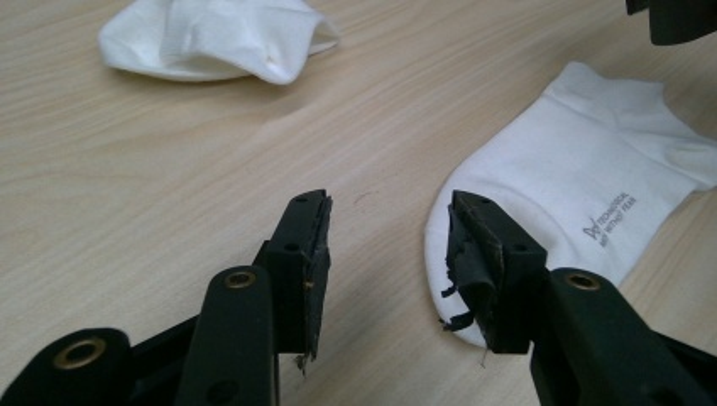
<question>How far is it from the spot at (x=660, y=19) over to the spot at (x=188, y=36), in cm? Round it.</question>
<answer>20 cm</answer>
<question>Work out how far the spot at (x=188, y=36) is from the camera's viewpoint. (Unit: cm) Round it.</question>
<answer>16 cm</answer>
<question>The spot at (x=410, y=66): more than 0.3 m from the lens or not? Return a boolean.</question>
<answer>false</answer>
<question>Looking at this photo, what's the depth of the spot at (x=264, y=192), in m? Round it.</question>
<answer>0.15 m</answer>
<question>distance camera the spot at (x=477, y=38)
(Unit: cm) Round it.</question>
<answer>22 cm</answer>
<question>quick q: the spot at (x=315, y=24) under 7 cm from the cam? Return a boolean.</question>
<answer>false</answer>
